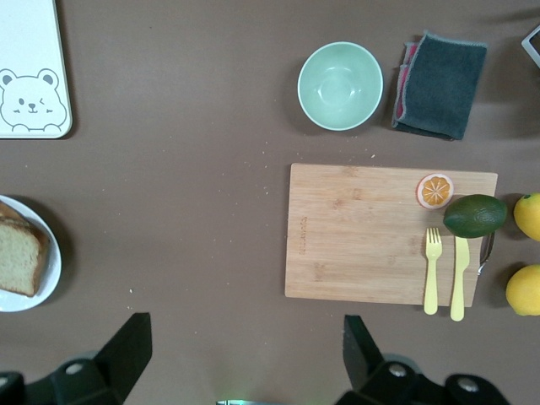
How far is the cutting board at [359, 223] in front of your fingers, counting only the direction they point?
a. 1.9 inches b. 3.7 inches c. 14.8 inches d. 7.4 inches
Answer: c. 14.8 inches
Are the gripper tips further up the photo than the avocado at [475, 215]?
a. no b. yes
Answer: a. no
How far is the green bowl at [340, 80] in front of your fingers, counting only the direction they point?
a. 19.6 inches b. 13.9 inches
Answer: b. 13.9 inches
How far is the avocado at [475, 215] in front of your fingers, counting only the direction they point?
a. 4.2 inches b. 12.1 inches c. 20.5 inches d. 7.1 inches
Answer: b. 12.1 inches
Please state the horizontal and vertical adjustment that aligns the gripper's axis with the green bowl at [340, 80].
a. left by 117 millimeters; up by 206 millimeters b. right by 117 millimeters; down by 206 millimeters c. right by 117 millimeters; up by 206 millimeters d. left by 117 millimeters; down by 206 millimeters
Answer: c. right by 117 millimeters; up by 206 millimeters
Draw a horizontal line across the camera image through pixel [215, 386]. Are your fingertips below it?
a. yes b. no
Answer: b. no
